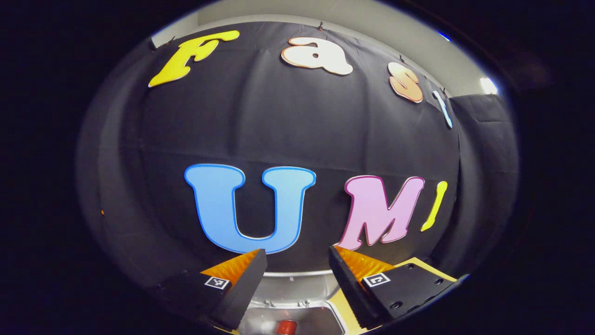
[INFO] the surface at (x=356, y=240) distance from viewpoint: 0.43 m
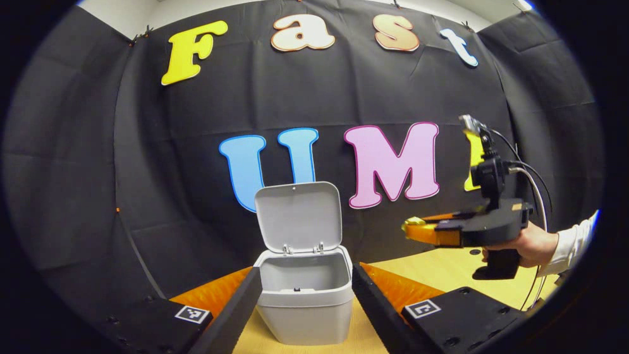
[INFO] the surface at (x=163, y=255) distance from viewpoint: 0.60 m
